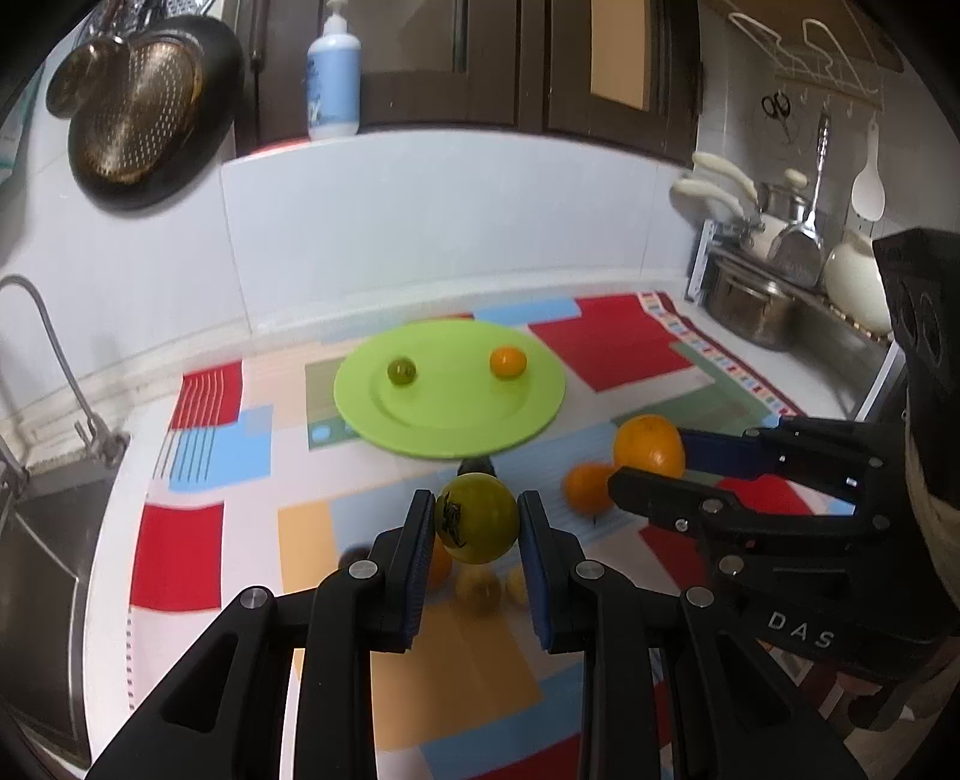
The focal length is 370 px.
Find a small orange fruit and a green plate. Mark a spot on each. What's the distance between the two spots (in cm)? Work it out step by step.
Small orange fruit: at (508, 361), depth ≈ 35.6 cm
Green plate: at (455, 410), depth ≈ 33.3 cm
Offset in the image plane ≈ 6.9 cm
Depth offset = 35.6 − 33.3 = 2.3 cm
Distance = √(offset in the image plane² + depth offset²) = √(6.9² + 2.3²) = 7.3 cm
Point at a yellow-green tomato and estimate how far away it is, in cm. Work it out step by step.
Pixel: (474, 515)
Opposite edges: (441, 539), (512, 496)
Size in pixels = √((512 − 441)² + (539 − 496)²) = 83 px
Real size ≈ 2.5 cm
Depth = focal length × real size ÷ size in pixels = 370 × 2.5 ÷ 83 = 11.1 cm
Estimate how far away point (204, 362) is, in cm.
35.4
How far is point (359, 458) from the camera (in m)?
0.287
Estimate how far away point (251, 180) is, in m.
0.277
